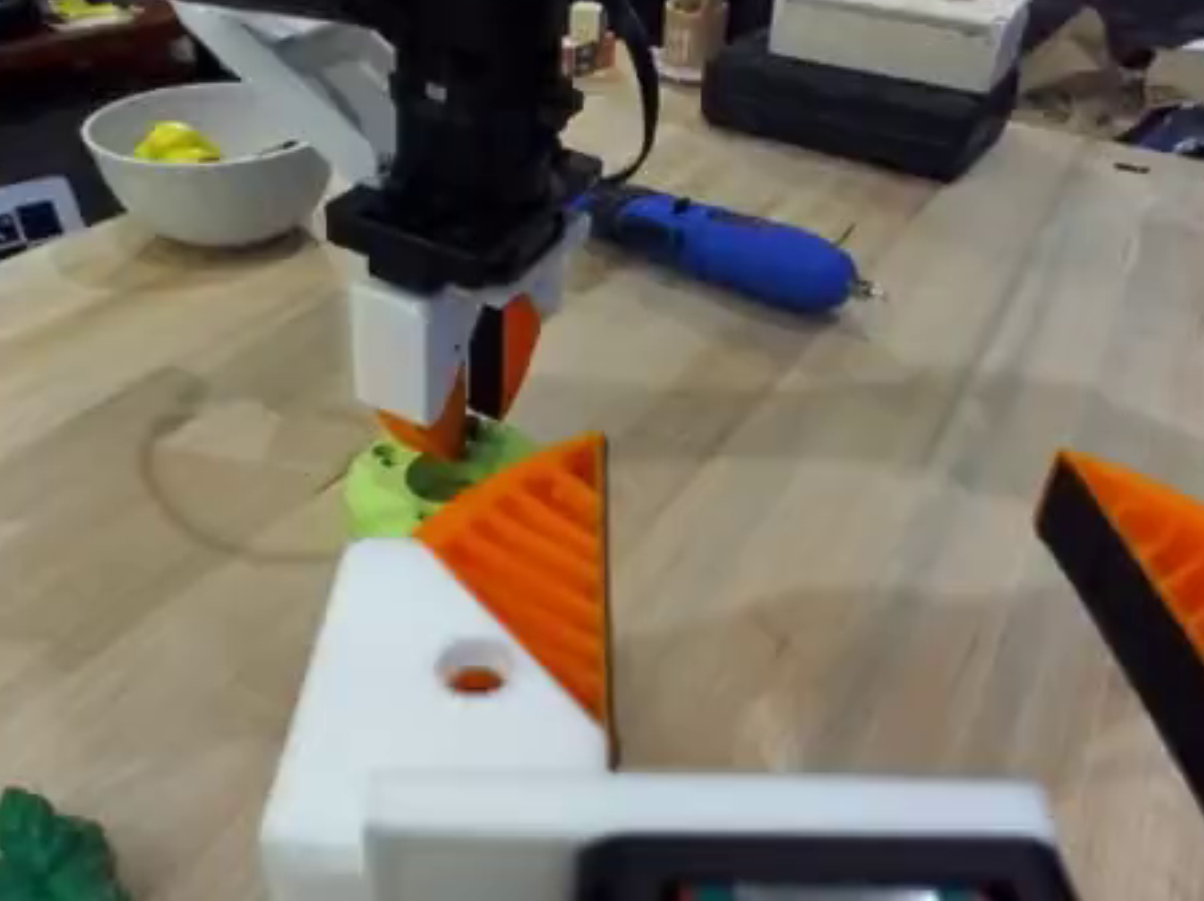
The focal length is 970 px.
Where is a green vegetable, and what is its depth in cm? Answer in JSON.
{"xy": [38, 856], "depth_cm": 26.8}
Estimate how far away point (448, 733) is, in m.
0.123
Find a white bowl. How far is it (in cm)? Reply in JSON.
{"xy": [207, 167], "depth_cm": 55.0}
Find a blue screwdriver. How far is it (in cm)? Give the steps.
Location: (726, 244)
Endpoints: (710, 284), (734, 213)
Size in the image = √((734 − 710)² + (284 − 213)²) = 75 px
Real size ≈ 4.5 cm
Depth = focal length × real size ÷ size in the image = 970 × 4.5 ÷ 75 = 58.2 cm
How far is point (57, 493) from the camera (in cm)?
43.1
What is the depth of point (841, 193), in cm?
74.5
